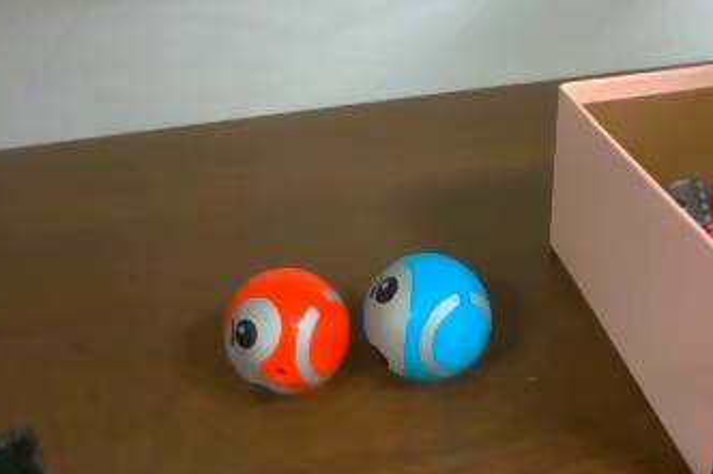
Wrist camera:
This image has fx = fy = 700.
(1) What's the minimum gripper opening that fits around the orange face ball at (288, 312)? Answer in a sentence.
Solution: The estimated width of the orange face ball at (288, 312) is 5.4 centimeters.
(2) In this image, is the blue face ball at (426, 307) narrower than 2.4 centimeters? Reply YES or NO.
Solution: NO
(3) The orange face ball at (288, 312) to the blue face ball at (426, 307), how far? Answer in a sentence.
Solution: The 3D distance between the orange face ball at (288, 312) and the blue face ball at (426, 307) comes to 6.0 centimeters.
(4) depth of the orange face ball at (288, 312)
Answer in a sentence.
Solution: The orange face ball at (288, 312) lies at roughly 30.4 centimeters from the camera.
